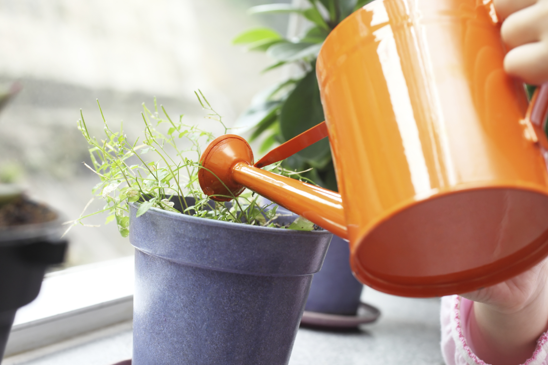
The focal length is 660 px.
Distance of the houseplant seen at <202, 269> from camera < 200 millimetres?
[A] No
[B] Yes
[A] No

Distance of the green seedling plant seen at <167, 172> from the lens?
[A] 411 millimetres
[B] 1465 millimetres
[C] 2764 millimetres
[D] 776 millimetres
[A] 411 millimetres

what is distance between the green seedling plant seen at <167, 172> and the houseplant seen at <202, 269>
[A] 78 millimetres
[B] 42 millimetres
[A] 78 millimetres

